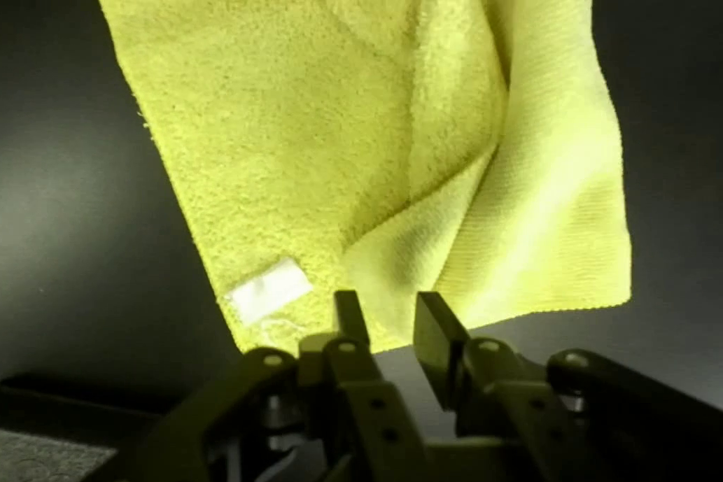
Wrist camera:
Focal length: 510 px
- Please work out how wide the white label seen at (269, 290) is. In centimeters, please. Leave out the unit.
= 1.8
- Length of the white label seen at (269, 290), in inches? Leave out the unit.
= 1.3
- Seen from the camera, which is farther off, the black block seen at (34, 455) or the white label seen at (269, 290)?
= black block
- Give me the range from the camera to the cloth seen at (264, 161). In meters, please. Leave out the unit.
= 0.206
